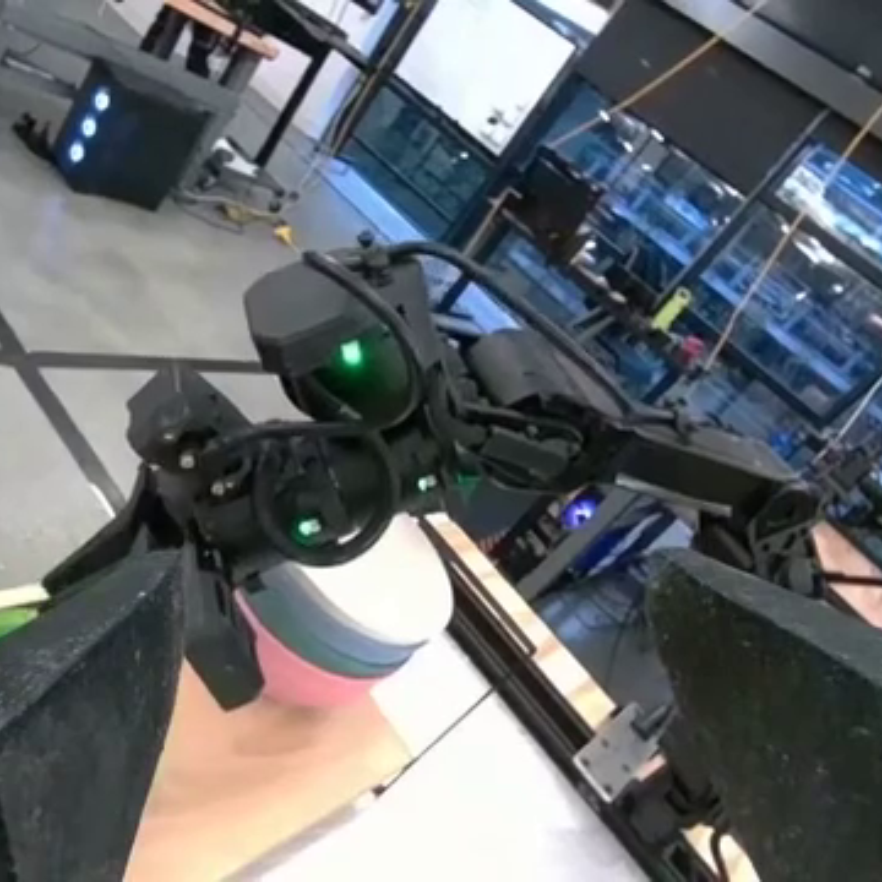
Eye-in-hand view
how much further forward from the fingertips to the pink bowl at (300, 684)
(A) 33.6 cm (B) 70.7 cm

(A) 33.6 cm

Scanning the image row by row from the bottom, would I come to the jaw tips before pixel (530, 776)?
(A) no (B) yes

(A) no

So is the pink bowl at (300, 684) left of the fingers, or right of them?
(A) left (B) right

(A) left

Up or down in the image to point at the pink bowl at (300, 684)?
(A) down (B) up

(A) down

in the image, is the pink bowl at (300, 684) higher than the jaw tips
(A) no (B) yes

(A) no

